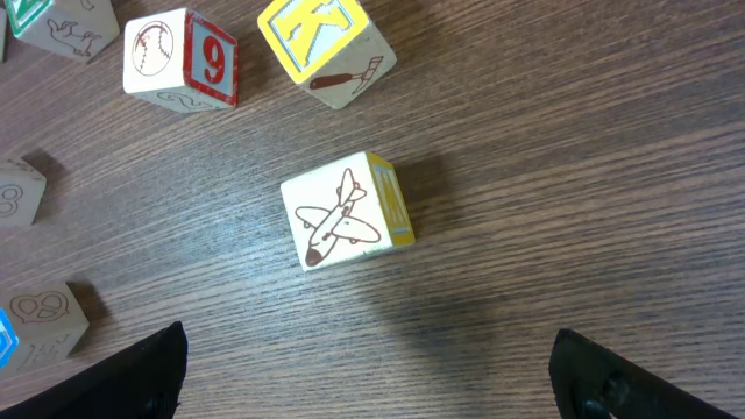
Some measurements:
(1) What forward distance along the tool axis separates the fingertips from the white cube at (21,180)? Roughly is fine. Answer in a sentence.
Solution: The forward offset of the white cube at (21,180) from the gripper's fingertips along the approach axis is 11 cm.
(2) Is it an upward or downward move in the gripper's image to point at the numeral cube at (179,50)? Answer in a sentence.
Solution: Pointing the TCP at the numeral cube at (179,50) means moving it in the image up.
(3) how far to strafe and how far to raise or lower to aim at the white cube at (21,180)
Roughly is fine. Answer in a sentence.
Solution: Aligning the claw with the white cube at (21,180) in the gripper's own frame takes 18 cm to the left and 0 cm up.
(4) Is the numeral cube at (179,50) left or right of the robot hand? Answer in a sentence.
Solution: Relative to the gripper, the numeral cube at (179,50) is on the left.
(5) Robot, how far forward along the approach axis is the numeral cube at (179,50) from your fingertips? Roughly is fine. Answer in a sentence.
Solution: Depth-wise, along the approach, the numeral cube at (179,50) lies in front of the fingers by 8 cm.
